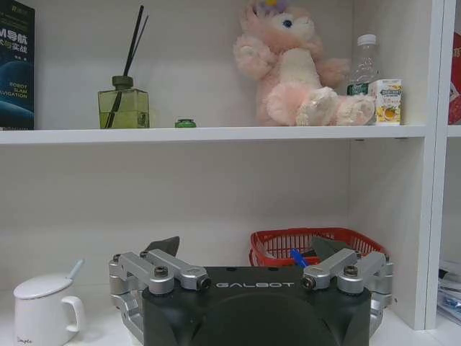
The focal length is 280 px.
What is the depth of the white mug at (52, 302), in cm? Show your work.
Actual size ~ 9.9 cm
Edge pixels: (15, 303), (81, 302)
Size in pixels = sqrt((81 - 15)**2 + (303 - 302)**2) = 66 px
Distance = focal length * actual size / size in pixels = 280 * 9.9 / 66 = 42.0 cm
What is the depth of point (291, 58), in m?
0.53
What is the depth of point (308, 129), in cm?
42.6
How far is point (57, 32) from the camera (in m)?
0.60
